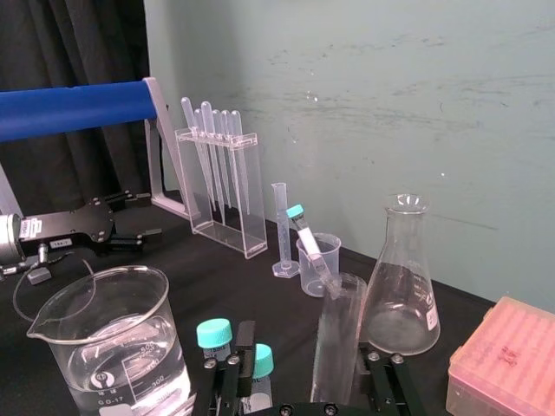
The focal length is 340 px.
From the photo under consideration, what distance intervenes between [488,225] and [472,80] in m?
0.263

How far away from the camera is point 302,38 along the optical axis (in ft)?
2.629

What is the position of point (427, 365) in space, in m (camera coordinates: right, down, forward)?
(0.143, 0.148, 0.329)

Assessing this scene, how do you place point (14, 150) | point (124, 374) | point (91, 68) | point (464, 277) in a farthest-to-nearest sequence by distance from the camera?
point (14, 150) → point (91, 68) → point (464, 277) → point (124, 374)

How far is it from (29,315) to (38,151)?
719mm

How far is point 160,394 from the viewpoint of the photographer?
26.6 centimetres

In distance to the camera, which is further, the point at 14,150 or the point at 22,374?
the point at 14,150

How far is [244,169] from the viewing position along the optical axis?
1.636 feet

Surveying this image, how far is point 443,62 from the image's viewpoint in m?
0.597

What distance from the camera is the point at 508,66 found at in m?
0.530

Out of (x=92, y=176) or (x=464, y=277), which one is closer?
(x=464, y=277)

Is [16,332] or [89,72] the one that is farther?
[89,72]

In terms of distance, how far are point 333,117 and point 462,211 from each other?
1.163 feet

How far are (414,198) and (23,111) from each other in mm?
561

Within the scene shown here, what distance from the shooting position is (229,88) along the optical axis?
1070mm

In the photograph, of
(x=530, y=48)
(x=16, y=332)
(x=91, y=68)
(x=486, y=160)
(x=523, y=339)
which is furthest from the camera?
(x=91, y=68)

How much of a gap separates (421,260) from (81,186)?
1.013 m

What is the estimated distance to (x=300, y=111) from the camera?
881mm

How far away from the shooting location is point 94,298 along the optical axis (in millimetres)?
295

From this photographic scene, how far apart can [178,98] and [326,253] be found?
112.8 centimetres

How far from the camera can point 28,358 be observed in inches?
14.82

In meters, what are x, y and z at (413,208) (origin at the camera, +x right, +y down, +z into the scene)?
(0.119, -0.005, 0.307)

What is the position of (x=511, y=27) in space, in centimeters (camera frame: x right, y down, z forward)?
(34.9, -28.3, 51.3)
